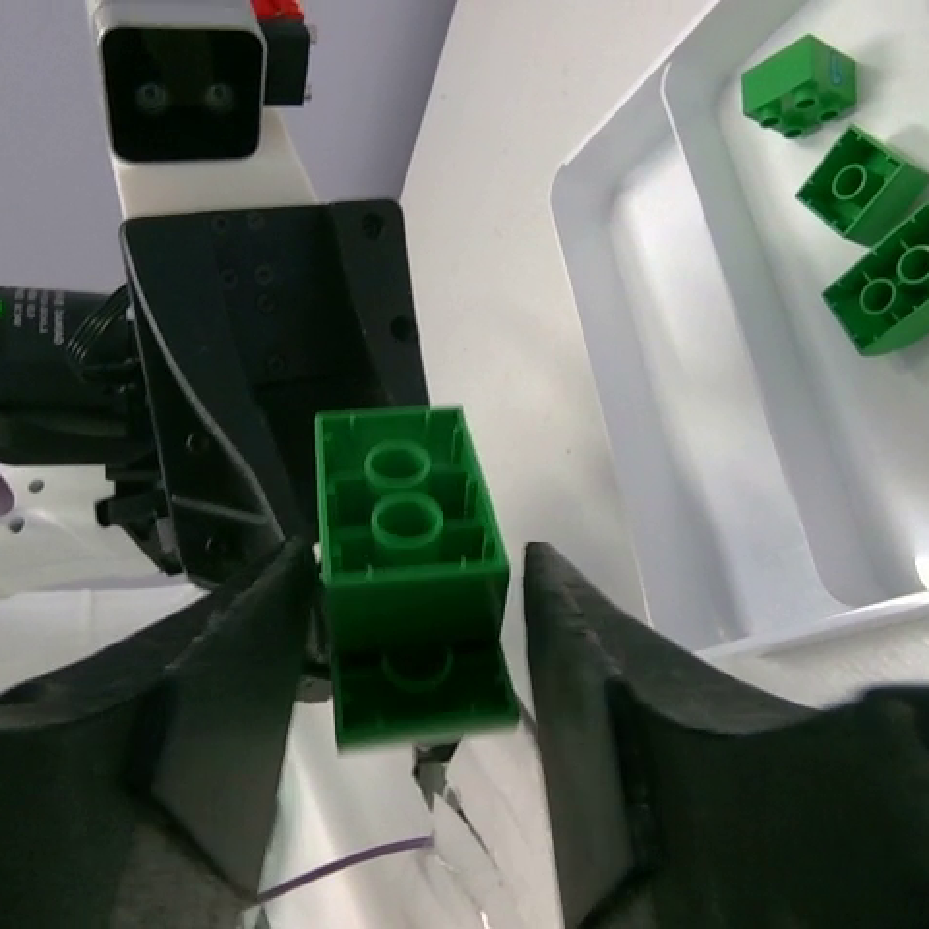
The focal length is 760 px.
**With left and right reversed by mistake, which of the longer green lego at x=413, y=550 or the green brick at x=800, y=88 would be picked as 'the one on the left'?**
the green brick

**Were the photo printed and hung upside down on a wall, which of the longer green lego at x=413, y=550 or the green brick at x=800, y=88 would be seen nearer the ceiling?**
the longer green lego

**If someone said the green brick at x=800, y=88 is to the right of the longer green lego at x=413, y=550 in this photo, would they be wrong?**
no

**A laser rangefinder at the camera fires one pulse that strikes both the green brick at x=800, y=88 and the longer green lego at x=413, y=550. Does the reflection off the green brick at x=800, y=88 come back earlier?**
no

